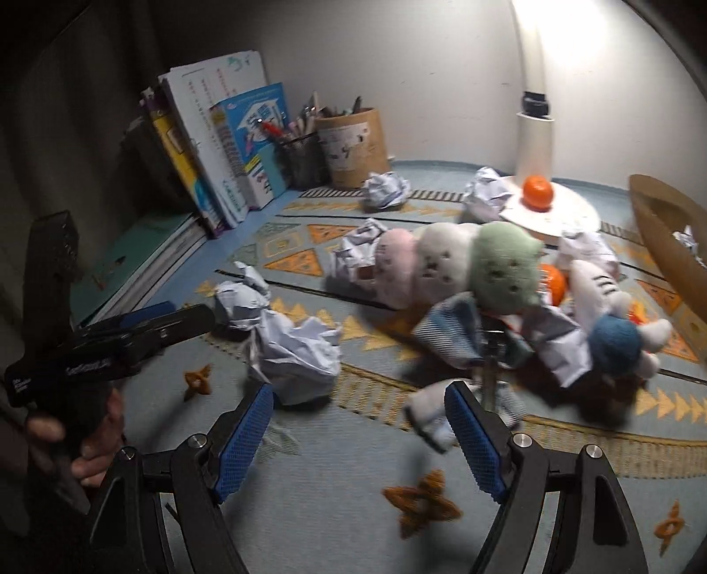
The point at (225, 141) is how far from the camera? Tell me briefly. Looks like 33.1 centimetres.
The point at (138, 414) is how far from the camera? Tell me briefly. Looks like 19.4 centimetres.
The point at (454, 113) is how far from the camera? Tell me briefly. Looks like 30.0 centimetres.
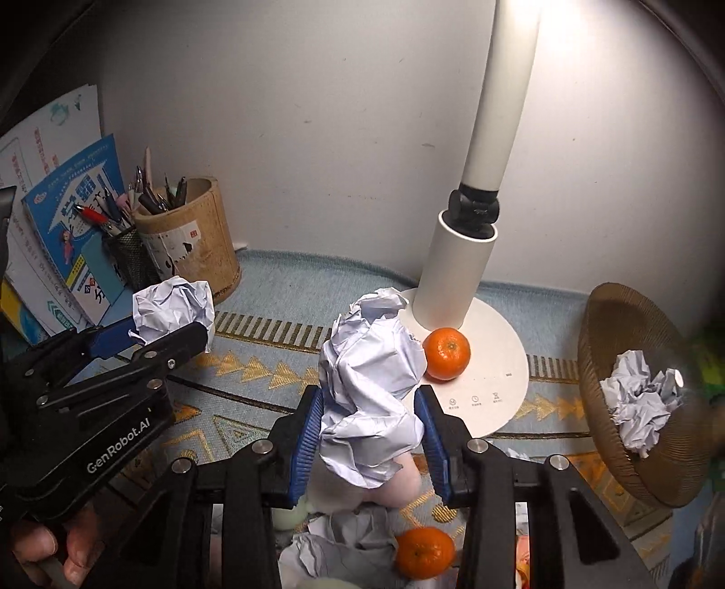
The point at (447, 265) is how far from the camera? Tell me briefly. Looks like 19.2 centimetres.
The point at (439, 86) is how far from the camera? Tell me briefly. Looks like 15.5 centimetres.
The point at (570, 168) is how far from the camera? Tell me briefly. Looks like 17.5 centimetres.
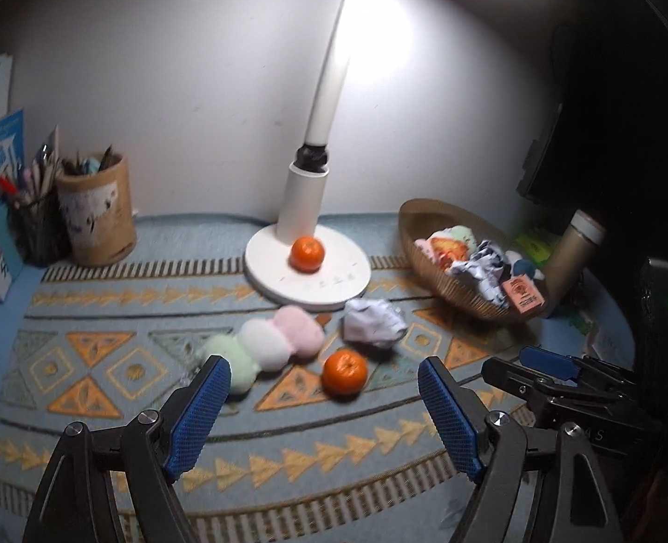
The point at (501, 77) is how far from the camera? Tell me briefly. Looks like 34.9 centimetres.
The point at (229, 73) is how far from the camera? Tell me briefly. Looks like 26.3 centimetres.
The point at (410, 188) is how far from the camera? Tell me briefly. Looks like 45.8 centimetres.
